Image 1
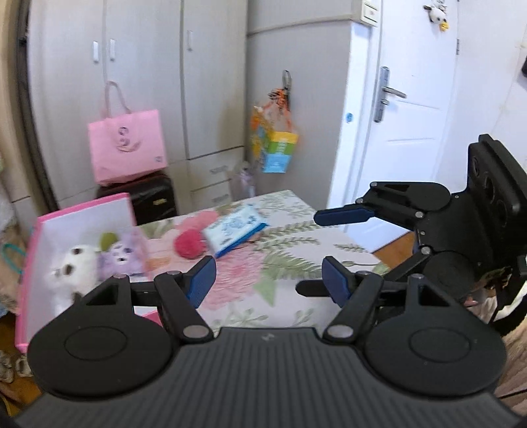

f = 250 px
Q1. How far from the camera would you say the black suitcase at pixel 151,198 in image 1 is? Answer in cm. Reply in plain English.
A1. About 91.1 centimeters.

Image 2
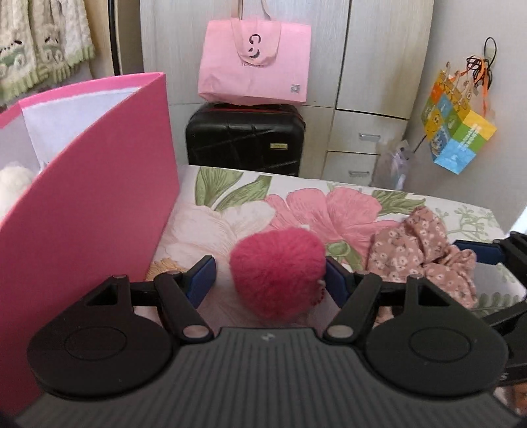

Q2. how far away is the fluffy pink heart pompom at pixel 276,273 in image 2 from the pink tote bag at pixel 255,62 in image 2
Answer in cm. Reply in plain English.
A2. Around 65.8 centimeters, point to point.

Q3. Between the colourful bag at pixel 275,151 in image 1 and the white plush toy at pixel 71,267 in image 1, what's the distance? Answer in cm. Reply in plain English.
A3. They're about 83.0 centimeters apart.

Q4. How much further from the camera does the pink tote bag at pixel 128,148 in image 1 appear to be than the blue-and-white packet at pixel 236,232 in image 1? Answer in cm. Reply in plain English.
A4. It's 40.2 centimeters deeper.

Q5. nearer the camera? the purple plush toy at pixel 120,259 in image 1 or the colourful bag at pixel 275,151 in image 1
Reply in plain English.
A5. It looks like the purple plush toy is nearer.

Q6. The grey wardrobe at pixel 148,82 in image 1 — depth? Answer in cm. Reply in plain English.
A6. 88.3 centimeters.

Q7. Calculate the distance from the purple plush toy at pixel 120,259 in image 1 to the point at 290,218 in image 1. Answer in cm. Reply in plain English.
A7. Roughly 37.4 centimeters.

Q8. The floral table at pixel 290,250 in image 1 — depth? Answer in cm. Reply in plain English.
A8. Roughly 47.5 centimeters from the viewpoint.

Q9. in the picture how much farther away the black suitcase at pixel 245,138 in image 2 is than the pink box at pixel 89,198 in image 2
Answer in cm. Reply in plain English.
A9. My estimate is 57.9 centimeters.

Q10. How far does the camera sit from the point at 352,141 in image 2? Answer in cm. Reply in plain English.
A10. About 95.2 centimeters from the camera.

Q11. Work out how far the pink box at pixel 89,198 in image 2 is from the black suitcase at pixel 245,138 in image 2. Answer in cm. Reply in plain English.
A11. Around 60.6 centimeters, point to point.

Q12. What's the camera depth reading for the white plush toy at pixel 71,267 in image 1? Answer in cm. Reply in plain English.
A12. It's about 28.3 centimeters away.

